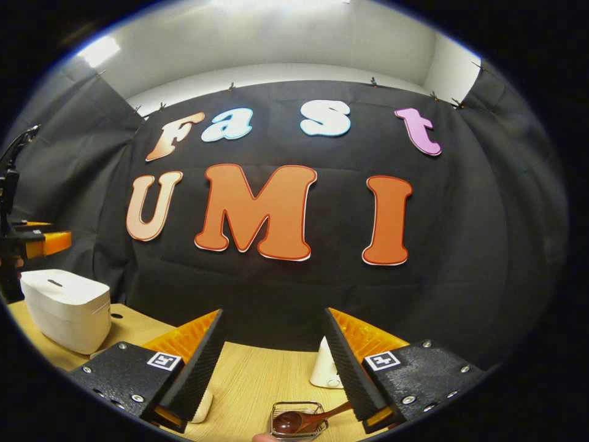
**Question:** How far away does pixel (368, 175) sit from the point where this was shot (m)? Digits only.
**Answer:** 0.586

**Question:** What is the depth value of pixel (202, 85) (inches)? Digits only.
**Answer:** 33.6

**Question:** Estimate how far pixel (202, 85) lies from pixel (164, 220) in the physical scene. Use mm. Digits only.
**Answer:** 1009

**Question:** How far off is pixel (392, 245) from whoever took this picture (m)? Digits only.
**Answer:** 0.540

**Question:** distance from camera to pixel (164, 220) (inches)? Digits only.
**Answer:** 24.5

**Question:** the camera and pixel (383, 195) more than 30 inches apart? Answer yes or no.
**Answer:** No

